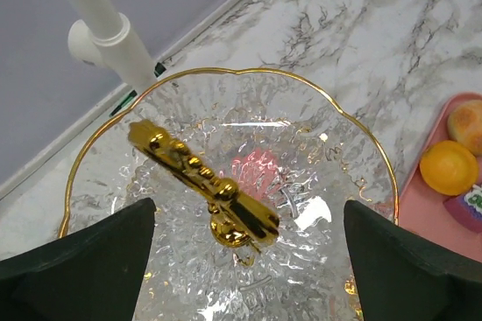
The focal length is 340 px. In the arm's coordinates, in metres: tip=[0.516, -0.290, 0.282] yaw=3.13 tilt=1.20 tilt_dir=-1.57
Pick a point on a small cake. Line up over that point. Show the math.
Small cake: at (476, 125)
Going straight down, the gripper lands at: (265, 254)
Offset right in the picture ≈ 0.238 m
Offset up in the picture ≈ 0.137 m
Picture right, in the arm's axes = (cos(yaw), sin(yaw)) = (cos(3.13), sin(3.13)) = (-1.000, 0.012)
Picture up, in the arm's axes = (-sin(yaw), cos(yaw)) = (-0.012, -1.000)
Move = offset right * picture right + offset up * picture up = 0.238 * (-1.000, 0.012) + 0.137 * (-0.012, -1.000) = (-0.240, -0.134) m
Target = tip + move = (0.516, -0.290) + (-0.240, -0.134) = (0.276, -0.424) m
Distance to move = sqrt((-0.240)^2 + (-0.134)^2) = 0.275 m
Lined up already (within 0.02 m)? 0.275 >= 0.02, so no
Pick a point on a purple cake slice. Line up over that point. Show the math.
Purple cake slice: at (476, 208)
Going straight down, the gripper lands at: (265, 254)
Offset right in the picture ≈ 0.224 m
Offset up in the picture ≈ 0.044 m
Picture right, in the arm's axes = (cos(yaw), sin(yaw)) = (cos(3.13), sin(3.13)) = (-1.000, 0.012)
Picture up, in the arm's axes = (-sin(yaw), cos(yaw)) = (-0.012, -1.000)
Move = offset right * picture right + offset up * picture up = 0.224 * (-1.000, 0.012) + 0.044 * (-0.012, -1.000) = (-0.225, -0.041) m
Target = tip + move = (0.516, -0.290) + (-0.225, -0.041) = (0.291, -0.331) m
Distance to move = sqrt((-0.225)^2 + (-0.041)^2) = 0.229 m
Lined up already (within 0.02 m)? 0.229 >= 0.02, so no
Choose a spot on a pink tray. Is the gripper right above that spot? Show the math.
Pink tray: at (423, 215)
Going straight down, the gripper lands at: (265, 254)
Offset right in the picture ≈ 0.183 m
Offset up in the picture ≈ 0.042 m
Picture right, in the arm's axes = (cos(yaw), sin(yaw)) = (cos(3.13), sin(3.13)) = (-1.000, 0.012)
Picture up, in the arm's axes = (-sin(yaw), cos(yaw)) = (-0.012, -1.000)
Move = offset right * picture right + offset up * picture up = 0.183 * (-1.000, 0.012) + 0.042 * (-0.012, -1.000) = (-0.184, -0.040) m
Target = tip + move = (0.516, -0.290) + (-0.184, -0.040) = (0.332, -0.330) m
Distance to move = sqrt((-0.184)^2 + (-0.040)^2) = 0.188 m
Lined up (within 0.02 m)? 0.188 >= 0.02, so no
